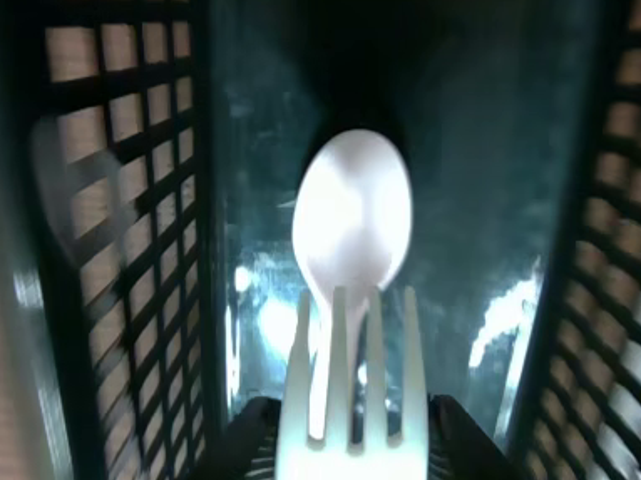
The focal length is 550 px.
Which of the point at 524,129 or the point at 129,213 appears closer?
the point at 129,213

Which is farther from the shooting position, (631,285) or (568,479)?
(568,479)

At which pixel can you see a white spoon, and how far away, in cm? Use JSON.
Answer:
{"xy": [352, 233], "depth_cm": 14.4}

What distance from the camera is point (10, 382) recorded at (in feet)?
0.641

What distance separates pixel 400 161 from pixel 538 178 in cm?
4.4

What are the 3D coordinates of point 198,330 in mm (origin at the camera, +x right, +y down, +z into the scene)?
(-34, 25, 153)

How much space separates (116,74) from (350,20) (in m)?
0.066

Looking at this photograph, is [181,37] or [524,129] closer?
[181,37]

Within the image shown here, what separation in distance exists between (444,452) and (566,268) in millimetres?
98

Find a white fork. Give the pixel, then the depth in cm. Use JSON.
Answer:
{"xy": [342, 432], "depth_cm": 9.2}

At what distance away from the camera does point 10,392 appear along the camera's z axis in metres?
0.197

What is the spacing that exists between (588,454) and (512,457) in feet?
0.172

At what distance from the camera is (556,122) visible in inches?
5.77

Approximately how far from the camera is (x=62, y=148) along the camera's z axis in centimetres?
8.3

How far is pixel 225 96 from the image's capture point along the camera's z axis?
0.476ft

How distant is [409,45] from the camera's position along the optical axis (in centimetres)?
14.0

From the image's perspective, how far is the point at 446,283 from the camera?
0.546ft

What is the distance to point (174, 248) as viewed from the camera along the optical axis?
0.427 ft

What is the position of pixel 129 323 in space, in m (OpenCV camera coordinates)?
(-0.038, 0.017, 0.111)
